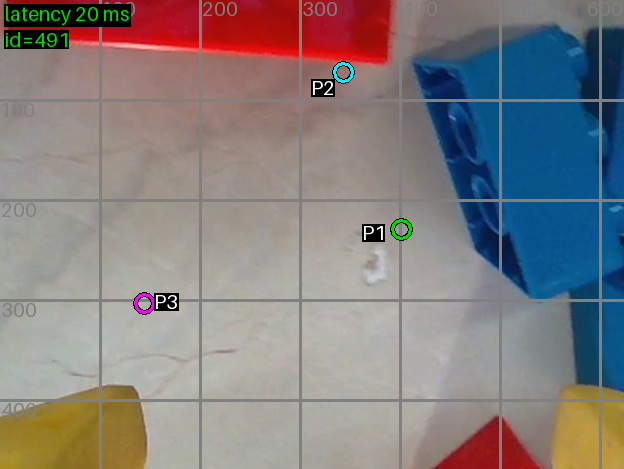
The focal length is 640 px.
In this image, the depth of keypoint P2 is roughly 133 millimetres.
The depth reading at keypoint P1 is 145 millimetres.
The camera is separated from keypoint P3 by 143 millimetres.
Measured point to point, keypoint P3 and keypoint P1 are 59 millimetres apart.
